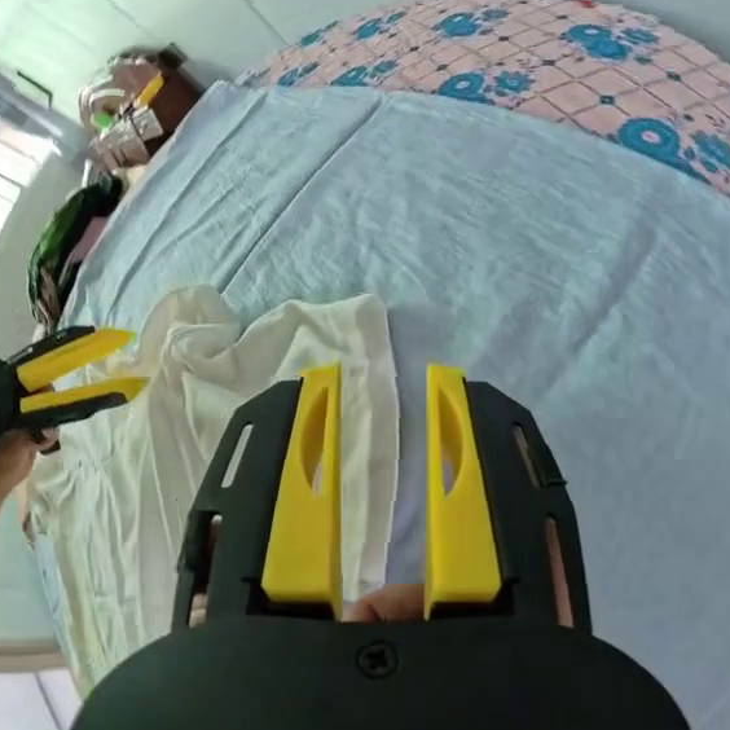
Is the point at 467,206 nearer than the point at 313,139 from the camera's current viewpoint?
Yes

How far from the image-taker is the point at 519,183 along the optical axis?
270mm

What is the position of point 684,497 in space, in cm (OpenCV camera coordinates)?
(18.6, 7.5, 15.1)

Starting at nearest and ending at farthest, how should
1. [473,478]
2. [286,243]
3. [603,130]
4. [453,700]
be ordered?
1. [453,700]
2. [473,478]
3. [603,130]
4. [286,243]

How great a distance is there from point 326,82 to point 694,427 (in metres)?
0.665

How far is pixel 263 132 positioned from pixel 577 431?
619 millimetres

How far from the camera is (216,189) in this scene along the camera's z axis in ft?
1.747

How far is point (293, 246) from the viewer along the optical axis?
0.381m

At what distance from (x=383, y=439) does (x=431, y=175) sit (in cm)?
24.8

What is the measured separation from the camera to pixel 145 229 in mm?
648

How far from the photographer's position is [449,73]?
367mm

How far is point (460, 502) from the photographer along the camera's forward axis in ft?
0.236

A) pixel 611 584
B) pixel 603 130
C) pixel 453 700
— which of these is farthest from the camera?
pixel 603 130

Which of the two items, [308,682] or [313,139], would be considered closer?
[308,682]

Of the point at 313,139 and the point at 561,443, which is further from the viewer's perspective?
the point at 313,139

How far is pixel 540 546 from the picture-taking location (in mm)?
62

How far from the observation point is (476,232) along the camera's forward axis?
10.82 inches

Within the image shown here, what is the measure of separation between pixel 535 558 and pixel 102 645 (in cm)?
69.0

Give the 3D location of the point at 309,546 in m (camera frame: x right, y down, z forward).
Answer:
(-0.011, 0.035, 0.065)

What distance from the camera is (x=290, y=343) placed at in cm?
32.9

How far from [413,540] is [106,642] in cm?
56.1

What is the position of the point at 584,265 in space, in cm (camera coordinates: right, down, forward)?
(15.4, -7.2, 22.3)

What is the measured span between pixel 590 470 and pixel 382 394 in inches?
5.99
